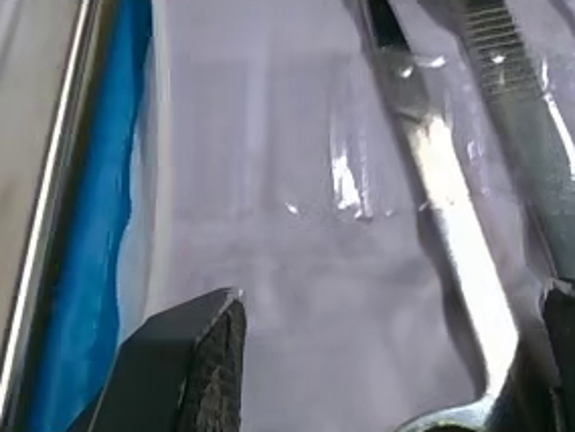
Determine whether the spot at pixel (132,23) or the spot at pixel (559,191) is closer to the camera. The spot at pixel (559,191).
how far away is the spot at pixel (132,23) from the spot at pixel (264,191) 4.3 cm.
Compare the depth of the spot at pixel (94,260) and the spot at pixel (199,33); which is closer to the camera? The spot at pixel (94,260).
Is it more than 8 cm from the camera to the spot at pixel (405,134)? Yes.
